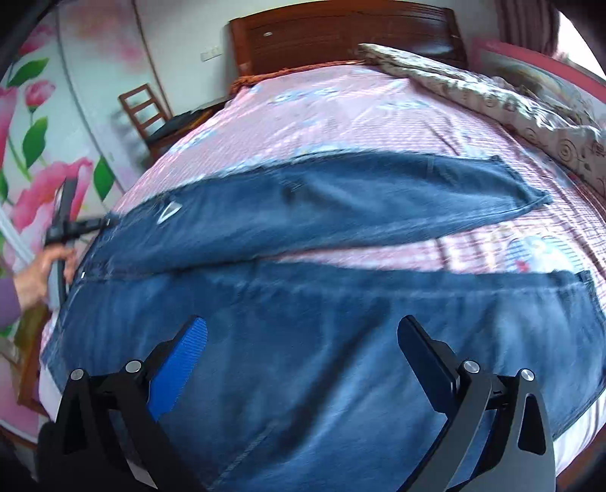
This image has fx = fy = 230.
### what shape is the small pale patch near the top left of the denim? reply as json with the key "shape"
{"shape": "triangle"}

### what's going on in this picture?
a pair of blue jeans is spread out on a bed with a pink patterned cover, with black gripper fingers in front and a hand holding a device on the left.

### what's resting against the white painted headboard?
the headboard isn't white, it's dark brown wood.

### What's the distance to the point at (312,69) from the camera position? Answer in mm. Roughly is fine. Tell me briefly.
Looks like 990 mm.

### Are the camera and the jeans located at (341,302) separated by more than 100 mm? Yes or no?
yes

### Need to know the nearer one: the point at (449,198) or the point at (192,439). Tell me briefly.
The point at (192,439) is closer.

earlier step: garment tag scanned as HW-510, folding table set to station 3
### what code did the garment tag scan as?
HW-510

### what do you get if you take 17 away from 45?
45 minus 17 is 28.

